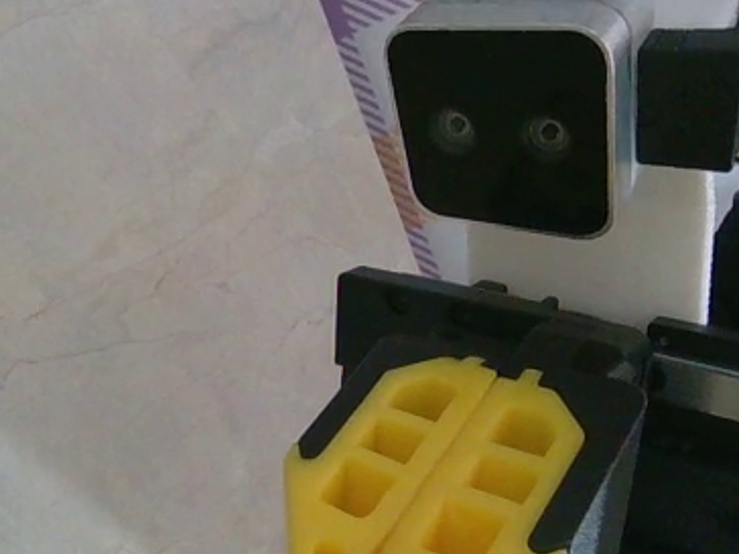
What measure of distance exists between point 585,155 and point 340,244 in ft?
1.342

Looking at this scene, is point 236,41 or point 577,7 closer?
point 577,7

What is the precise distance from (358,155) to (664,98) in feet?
1.576

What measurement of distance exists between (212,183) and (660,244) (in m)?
0.307

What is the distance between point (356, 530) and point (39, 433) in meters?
0.207

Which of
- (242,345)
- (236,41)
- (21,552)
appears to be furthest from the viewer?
(236,41)

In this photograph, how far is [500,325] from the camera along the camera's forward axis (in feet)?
0.562

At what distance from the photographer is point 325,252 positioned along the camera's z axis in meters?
0.531

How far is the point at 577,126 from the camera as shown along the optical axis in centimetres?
14.2

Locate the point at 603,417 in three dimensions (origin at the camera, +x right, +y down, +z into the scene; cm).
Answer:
(3.9, 2.4, 13.6)

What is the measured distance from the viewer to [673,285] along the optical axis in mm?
169

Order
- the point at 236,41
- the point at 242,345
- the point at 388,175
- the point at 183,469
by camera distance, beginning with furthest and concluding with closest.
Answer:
the point at 388,175 → the point at 236,41 → the point at 242,345 → the point at 183,469

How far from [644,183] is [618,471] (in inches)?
2.26

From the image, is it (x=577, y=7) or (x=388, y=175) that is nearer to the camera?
(x=577, y=7)

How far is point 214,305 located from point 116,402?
0.091 metres

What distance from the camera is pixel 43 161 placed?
1.070 ft

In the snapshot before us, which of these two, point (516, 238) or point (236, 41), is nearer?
point (516, 238)

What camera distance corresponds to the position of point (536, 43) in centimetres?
13.5

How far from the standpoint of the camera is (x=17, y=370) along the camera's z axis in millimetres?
287

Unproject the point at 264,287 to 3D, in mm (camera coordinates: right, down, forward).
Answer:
(-60, 6, 453)

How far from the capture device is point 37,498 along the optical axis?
11.01 inches

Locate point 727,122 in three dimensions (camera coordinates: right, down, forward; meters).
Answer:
(0.059, -0.025, 0.140)

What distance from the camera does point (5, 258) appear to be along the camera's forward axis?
0.970ft
